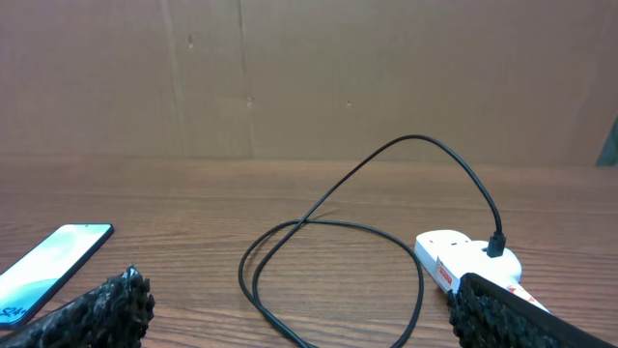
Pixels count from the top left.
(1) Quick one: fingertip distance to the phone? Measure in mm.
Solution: 396 millimetres
